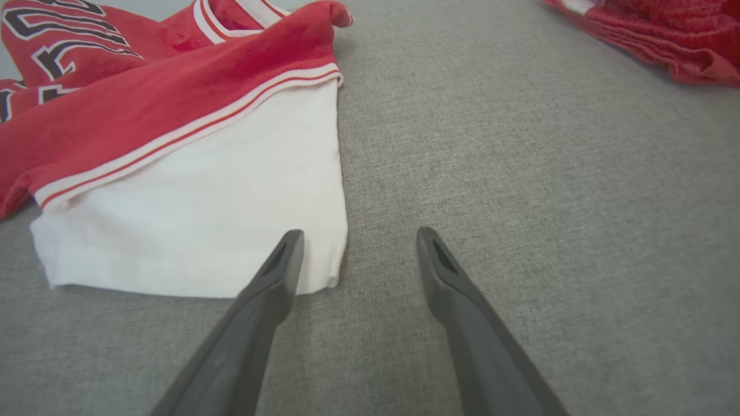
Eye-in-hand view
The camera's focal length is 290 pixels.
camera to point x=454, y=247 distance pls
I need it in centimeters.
I'd say 10.6 cm.
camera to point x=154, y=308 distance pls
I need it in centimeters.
I'd say 10.9 cm.
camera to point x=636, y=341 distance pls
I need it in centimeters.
I'd say 8.4 cm.
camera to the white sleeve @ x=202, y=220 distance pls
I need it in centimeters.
I'd say 12.7 cm.
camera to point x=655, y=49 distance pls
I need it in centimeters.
I'd say 14.6 cm.
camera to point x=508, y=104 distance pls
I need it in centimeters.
I'd say 14.6 cm.
